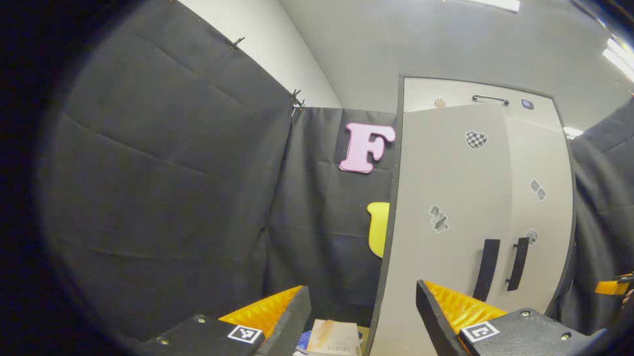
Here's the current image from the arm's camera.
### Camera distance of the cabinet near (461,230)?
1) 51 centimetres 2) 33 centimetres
2

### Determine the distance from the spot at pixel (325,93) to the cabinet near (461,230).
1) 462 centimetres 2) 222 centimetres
2

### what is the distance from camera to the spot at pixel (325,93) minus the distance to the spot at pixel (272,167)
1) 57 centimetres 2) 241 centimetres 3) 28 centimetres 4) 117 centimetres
4

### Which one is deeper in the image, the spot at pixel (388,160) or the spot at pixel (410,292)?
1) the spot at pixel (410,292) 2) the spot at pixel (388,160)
2

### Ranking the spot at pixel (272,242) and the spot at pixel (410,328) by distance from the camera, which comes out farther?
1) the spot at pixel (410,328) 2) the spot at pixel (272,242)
2

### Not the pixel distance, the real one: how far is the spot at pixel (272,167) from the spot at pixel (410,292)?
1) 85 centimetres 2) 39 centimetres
1

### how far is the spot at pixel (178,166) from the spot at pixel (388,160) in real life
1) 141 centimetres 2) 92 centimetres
2

